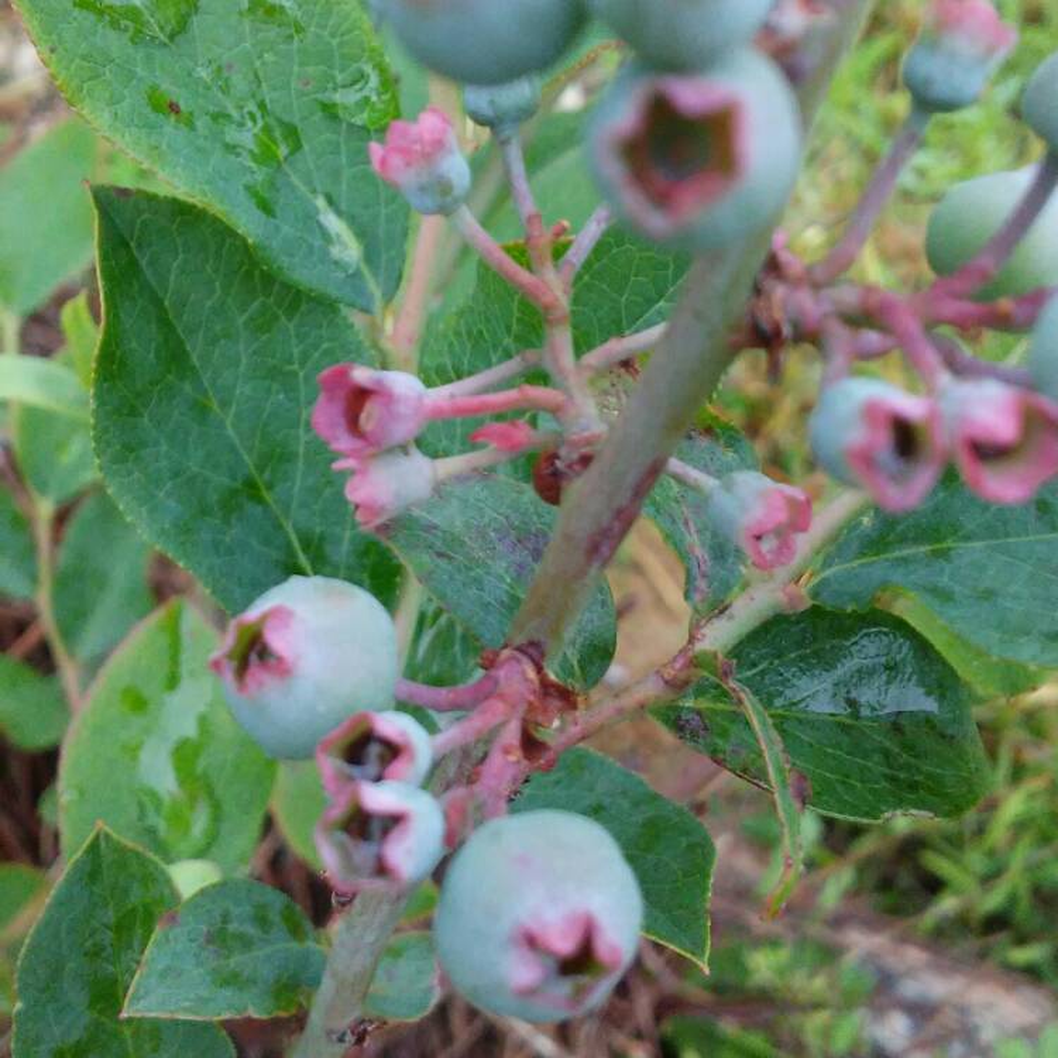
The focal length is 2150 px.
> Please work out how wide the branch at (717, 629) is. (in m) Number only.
0.003
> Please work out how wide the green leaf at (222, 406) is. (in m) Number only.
0.023
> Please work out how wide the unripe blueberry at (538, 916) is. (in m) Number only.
0.012
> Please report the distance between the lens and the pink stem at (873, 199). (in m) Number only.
0.118
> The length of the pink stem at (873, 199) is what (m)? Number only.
0.011
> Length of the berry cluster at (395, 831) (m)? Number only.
0.029
